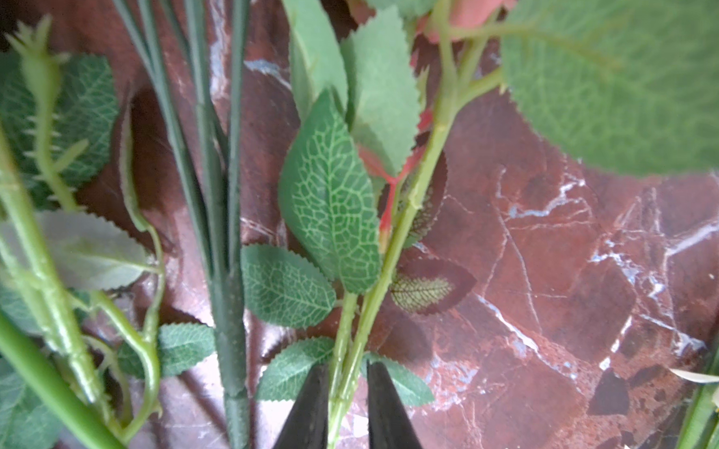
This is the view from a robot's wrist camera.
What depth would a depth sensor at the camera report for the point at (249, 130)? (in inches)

3.4

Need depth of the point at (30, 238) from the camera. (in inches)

2.5

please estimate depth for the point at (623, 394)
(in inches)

5.7

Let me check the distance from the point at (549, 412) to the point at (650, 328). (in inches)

2.4

